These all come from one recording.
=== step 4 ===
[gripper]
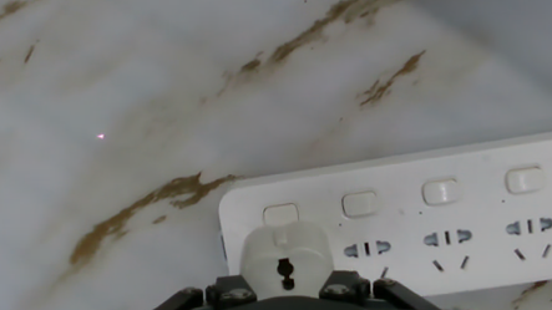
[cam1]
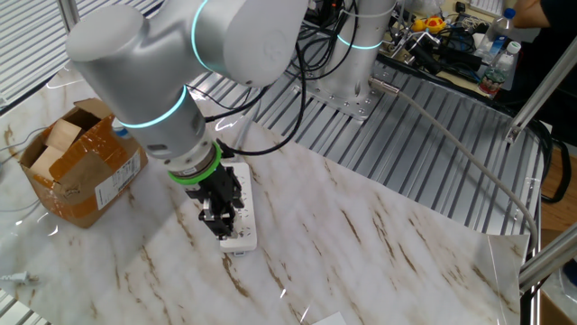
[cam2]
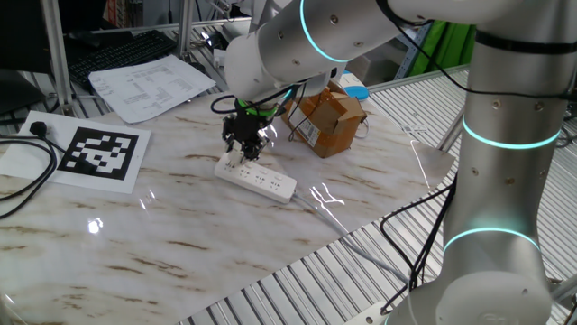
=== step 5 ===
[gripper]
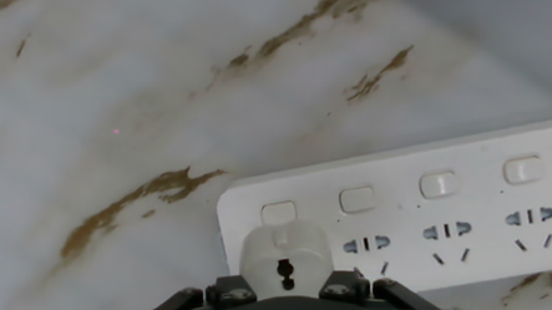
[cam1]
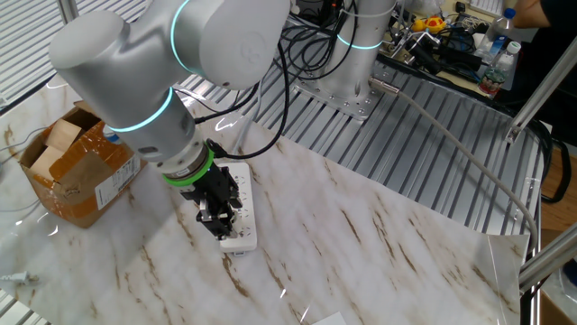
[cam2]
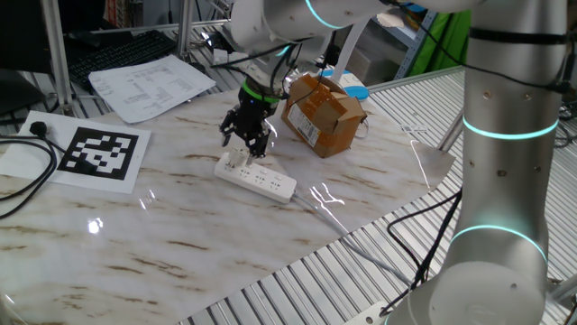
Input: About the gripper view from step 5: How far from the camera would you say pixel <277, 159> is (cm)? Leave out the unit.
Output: 32.4
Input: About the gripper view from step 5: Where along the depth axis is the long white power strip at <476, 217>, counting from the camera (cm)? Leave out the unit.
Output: 28.0
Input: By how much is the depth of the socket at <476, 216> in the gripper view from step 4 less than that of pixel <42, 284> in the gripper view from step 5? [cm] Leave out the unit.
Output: 6.0
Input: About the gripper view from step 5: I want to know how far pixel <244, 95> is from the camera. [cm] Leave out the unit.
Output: 32.0
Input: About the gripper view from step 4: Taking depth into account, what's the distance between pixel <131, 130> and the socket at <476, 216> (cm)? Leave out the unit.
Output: 19.6
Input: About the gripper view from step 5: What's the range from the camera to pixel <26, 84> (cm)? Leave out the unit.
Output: 33.2
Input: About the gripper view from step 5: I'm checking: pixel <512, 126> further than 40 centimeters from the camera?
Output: No
